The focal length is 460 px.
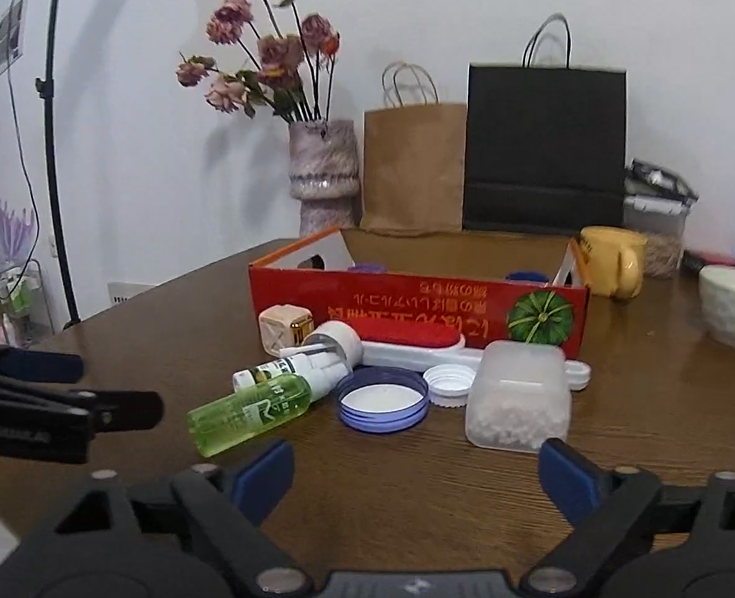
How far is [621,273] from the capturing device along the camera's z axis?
49.3cm

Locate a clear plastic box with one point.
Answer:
[517,394]

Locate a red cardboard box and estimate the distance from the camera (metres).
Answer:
[418, 301], 0.407 metres

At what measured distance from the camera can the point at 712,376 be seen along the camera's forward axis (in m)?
0.33

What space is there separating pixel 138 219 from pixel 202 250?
0.28m

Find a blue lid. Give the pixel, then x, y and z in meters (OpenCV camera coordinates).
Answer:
[384,400], at (0.011, 0.072, 0.323)

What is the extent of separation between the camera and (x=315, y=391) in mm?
324

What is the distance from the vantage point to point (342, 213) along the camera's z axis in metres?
0.85

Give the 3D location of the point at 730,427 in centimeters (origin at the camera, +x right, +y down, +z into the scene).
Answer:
(26.8, 9.2, 25.5)

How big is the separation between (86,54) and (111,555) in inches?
65.42

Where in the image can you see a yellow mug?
(614, 260)

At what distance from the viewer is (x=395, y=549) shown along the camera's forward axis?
0.668 feet

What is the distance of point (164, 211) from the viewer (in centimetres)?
117.3

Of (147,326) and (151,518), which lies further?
(147,326)

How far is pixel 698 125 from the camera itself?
602mm

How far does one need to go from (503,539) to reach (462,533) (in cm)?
2.1

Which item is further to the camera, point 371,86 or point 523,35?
point 371,86

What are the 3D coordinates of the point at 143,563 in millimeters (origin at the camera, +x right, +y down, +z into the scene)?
(-34, 37, 54)

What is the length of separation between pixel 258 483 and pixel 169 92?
1.22 m

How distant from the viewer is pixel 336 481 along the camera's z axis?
25.6cm

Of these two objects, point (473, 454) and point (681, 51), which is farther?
point (681, 51)

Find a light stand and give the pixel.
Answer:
[48, 87]

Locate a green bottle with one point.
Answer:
(250, 413)
